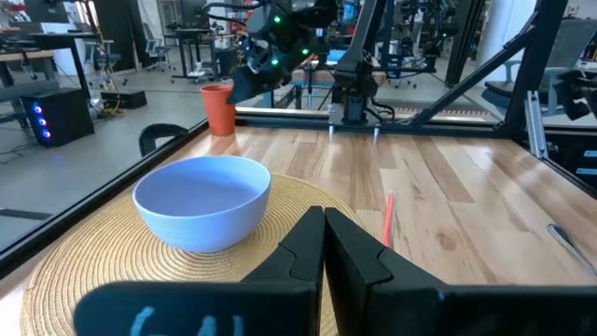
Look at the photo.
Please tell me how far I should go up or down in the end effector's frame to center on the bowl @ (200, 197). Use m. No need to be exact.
Shift 0.11 metres down.
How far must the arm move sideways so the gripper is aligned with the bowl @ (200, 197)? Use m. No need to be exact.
0.14 metres left or so.
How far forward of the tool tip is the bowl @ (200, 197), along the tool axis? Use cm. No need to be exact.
26 centimetres forward.
